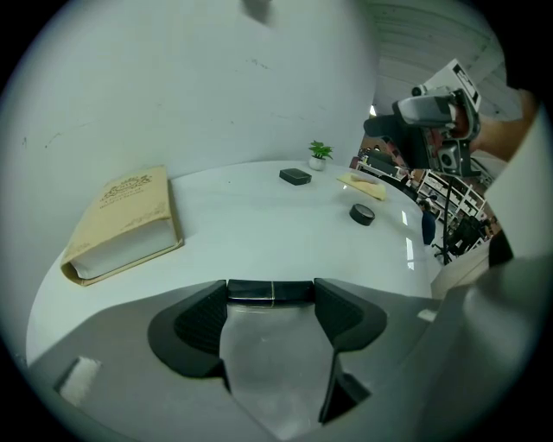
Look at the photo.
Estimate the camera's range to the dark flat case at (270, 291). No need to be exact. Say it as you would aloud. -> four inches
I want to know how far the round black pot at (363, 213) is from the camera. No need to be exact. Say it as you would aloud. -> nine inches
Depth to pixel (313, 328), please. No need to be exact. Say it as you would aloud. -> four inches
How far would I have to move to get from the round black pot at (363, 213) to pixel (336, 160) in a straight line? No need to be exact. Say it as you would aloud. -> forty-one inches
